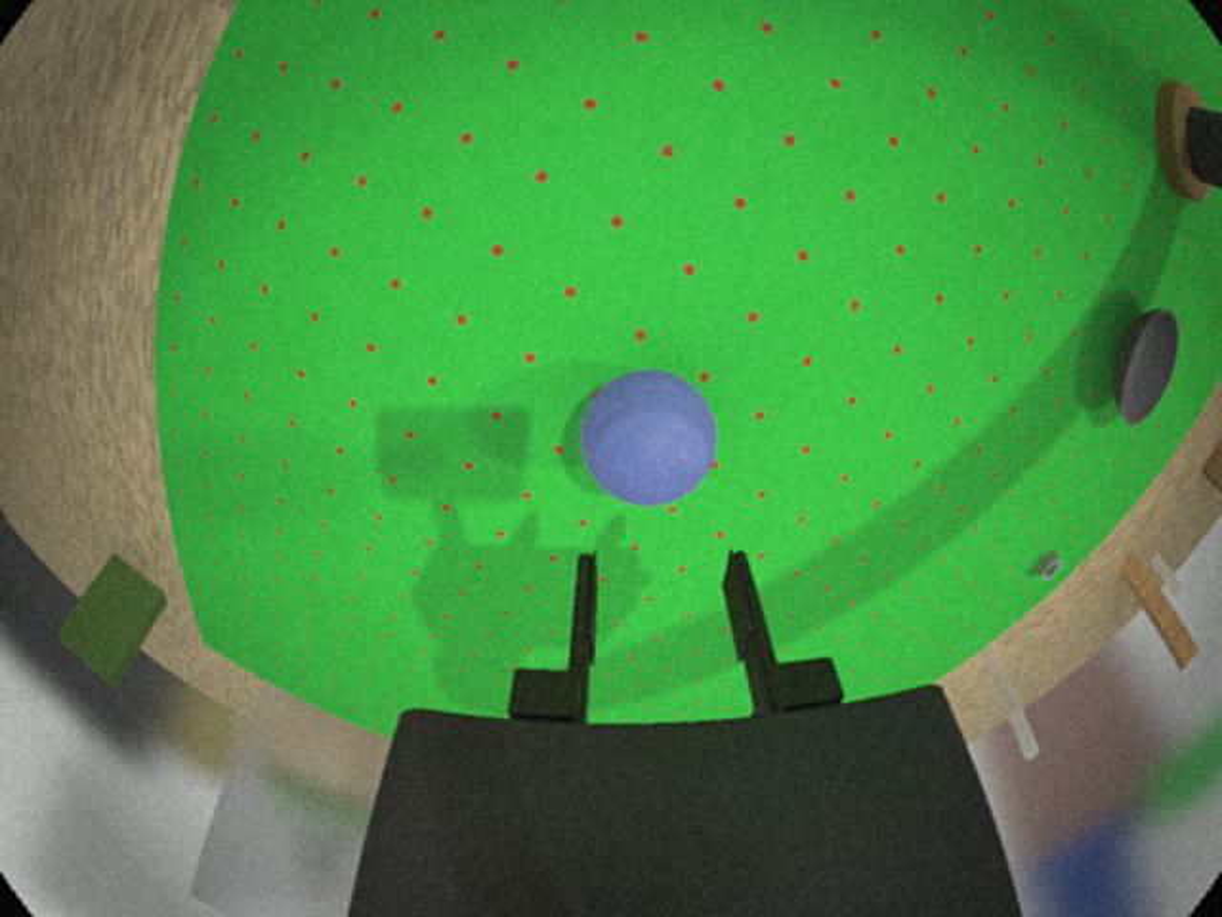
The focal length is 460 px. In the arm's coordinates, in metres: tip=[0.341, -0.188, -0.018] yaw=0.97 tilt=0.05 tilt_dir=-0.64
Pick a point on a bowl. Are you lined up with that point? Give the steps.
Bowl: at (1121, 373)
Where the gripper would land: (654, 492)
Offset right in the image ~ 0.316 m
Offset up in the image ~ 0.061 m
Image right, in the arm's axes = (cos(yaw), sin(yaw)) = (cos(0.97), sin(0.97)) = (0.565, 0.825)
Image up, in the arm's axes = (-sin(yaw), cos(yaw)) = (-0.825, 0.565)
Move = offset right * image right + offset up * image up = 0.316 * (0.565, 0.825) + 0.061 * (-0.825, 0.565) = (0.128, 0.295) m
Target = tip + move = (0.341, -0.188) + (0.128, 0.295) = (0.469, 0.107) m
Distance to move = sqrt(0.128**2 + 0.295**2) = 0.322 m
Lined up (within 0.02 m)? 0.322 >= 0.02, so no
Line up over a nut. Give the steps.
Nut: at (1049, 564)
Where the gripper would land: (654, 492)
Offset right in the image ~ 0.386 m
Offset up in the image ~ -0.131 m
Image right, in the arm's axes = (cos(yaw), sin(yaw)) = (cos(0.97), sin(0.97)) = (0.565, 0.825)
Image up, in the arm's axes = (-sin(yaw), cos(yaw)) = (-0.825, 0.565)
Move = offset right * image right + offset up * image up = 0.386 * (0.565, 0.825) + (-0.131) * (-0.825, 0.565) = (0.326, 0.244) m
Target = tip + move = (0.341, -0.188) + (0.326, 0.244) = (0.667, 0.056) m
Distance to move = sqrt(0.326**2 + 0.244**2) = 0.407 m
Lined up already (within 0.02 m)? 0.407 >= 0.02, so no
